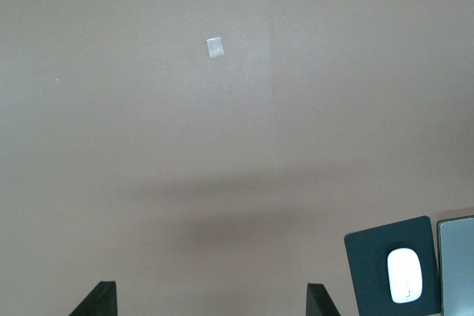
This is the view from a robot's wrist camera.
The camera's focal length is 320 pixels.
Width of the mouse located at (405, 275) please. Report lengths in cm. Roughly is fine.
6 cm
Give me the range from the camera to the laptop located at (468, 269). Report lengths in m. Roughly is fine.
Roughly 0.60 m.
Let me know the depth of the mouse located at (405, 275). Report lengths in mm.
Maybe 600 mm.
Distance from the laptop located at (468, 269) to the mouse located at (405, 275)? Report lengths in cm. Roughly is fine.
Roughly 12 cm in a straight line.
